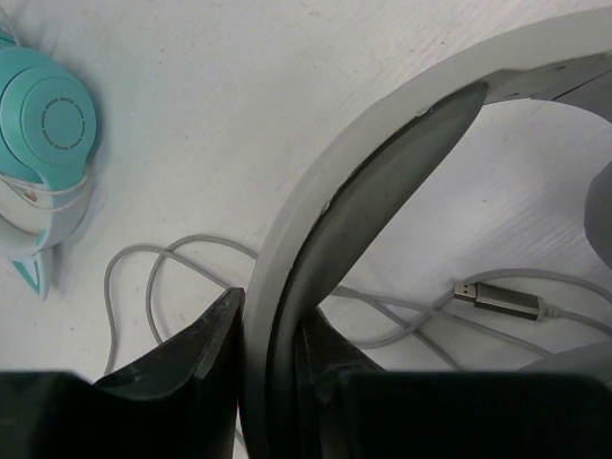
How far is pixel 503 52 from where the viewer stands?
94 mm

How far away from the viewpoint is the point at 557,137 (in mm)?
237

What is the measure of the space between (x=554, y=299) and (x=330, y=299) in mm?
133

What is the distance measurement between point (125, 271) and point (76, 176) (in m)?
0.086

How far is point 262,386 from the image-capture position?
104 millimetres

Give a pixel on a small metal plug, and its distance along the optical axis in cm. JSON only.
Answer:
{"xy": [496, 300], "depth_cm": 26.0}

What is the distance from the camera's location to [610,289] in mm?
245

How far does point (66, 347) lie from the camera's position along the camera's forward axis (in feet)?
1.310

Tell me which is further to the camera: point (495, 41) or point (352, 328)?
point (352, 328)

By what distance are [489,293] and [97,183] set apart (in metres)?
0.293

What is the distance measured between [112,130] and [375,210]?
0.283 m

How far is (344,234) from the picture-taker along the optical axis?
104 millimetres

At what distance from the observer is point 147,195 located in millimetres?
330

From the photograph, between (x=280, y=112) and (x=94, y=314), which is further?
(x=94, y=314)

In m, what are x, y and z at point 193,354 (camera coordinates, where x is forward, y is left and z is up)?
(0.088, 0.023, -0.025)

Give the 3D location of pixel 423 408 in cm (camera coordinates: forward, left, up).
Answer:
(3.2, -0.9, -1.3)

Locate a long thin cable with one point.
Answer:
[150, 278]

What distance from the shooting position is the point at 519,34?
0.094 m

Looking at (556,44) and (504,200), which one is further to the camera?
(504,200)
